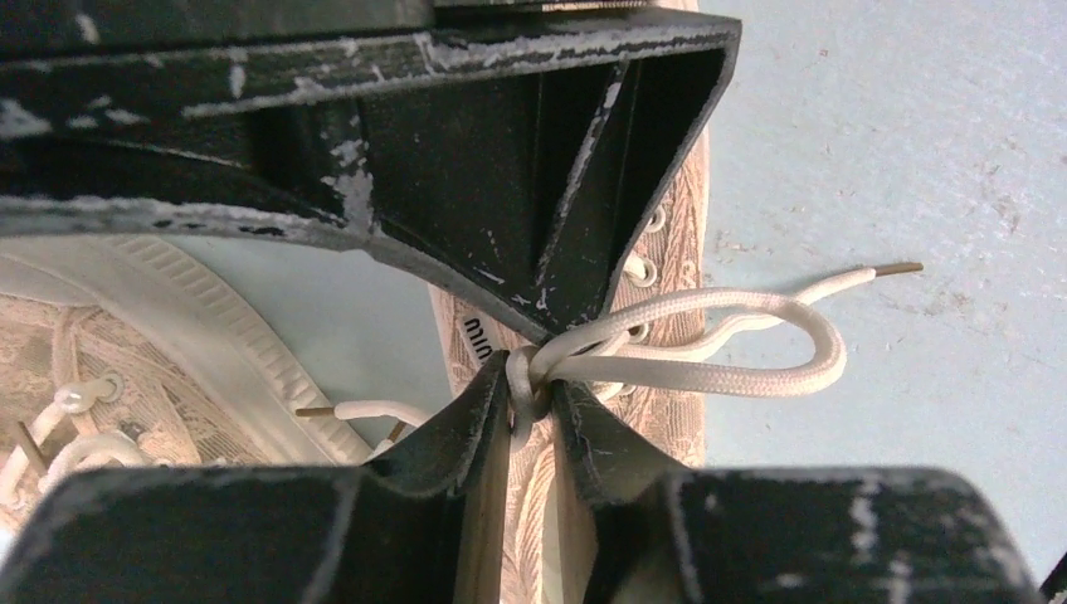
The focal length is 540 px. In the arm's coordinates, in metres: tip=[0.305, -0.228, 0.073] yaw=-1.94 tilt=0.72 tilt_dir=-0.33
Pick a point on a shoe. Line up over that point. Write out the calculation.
Shoe: pixel (154, 376)
Spot straight below the gripper: (528, 367)
Offset right in the picture ≈ -0.120 m
Offset up in the picture ≈ -0.008 m
Picture right, in the arm's axes = (cos(yaw), sin(yaw)) = (cos(-1.94), sin(-1.94)) = (-0.361, -0.933)
Picture up, in the arm's axes = (-sin(yaw), cos(yaw)) = (0.933, -0.361)
Move = offset right × picture right + offset up × picture up = -0.120 × (-0.361, -0.933) + (-0.008) × (0.933, -0.361) = (0.036, 0.115) m
Target = tip + move = (0.305, -0.228) + (0.036, 0.115) = (0.341, -0.113) m
Distance to move = √(0.036² + 0.115²) = 0.121 m
Lined up before moving (within 0.02 m)? 0.121 ≥ 0.02, so no
